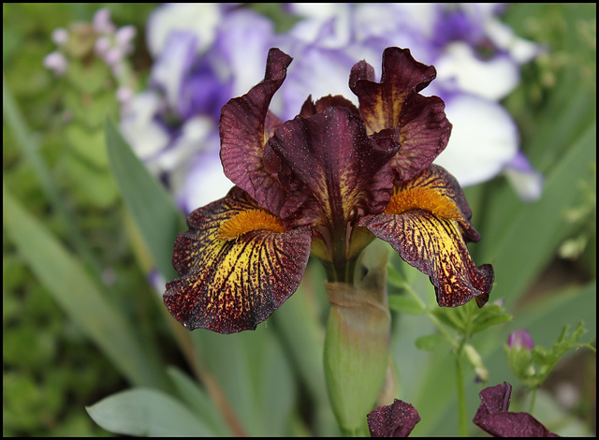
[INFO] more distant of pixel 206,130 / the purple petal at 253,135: pixel 206,130
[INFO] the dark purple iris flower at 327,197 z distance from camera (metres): 0.222
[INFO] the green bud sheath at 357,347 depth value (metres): 0.235
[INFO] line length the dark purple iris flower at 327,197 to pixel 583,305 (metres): 0.118
